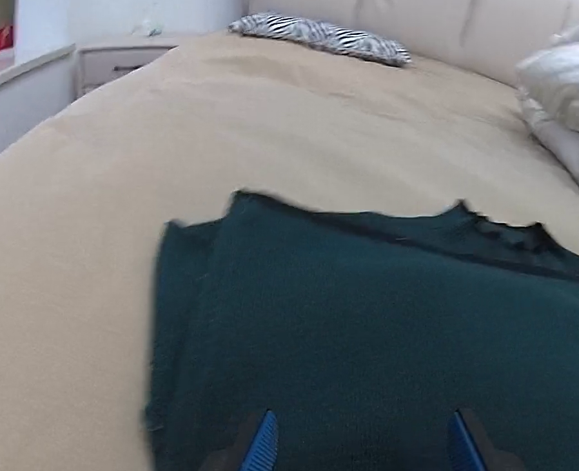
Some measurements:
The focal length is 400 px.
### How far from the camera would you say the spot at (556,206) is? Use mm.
~438 millimeters

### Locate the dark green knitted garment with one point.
(425,368)

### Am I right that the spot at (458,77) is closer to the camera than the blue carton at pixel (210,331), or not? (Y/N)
The camera can't see the blue carton from here.

